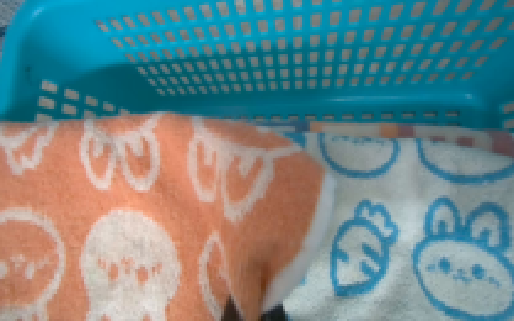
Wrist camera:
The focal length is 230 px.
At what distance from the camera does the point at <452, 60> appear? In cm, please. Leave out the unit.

15.2

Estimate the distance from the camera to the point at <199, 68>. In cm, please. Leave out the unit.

17.8

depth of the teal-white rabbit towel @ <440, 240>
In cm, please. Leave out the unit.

13.7

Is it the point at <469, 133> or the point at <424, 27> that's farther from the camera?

point at <469, 133>

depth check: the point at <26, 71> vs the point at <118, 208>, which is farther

point at <26, 71>

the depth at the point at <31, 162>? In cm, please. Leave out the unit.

10.7

